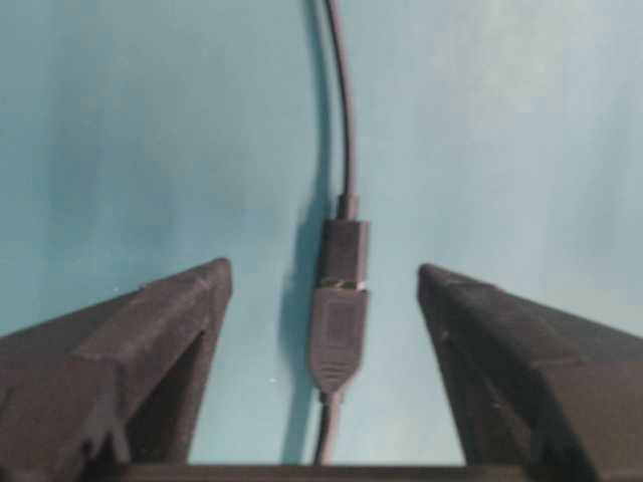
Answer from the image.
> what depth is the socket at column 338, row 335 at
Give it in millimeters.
About 196 millimeters.
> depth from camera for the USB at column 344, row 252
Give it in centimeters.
About 19.3 centimeters.
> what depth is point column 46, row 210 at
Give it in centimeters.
About 16.9 centimeters.
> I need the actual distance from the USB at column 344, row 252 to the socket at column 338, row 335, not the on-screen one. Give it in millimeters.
About 26 millimeters.
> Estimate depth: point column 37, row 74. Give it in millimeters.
About 163 millimeters.
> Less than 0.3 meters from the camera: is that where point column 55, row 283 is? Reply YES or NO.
YES.
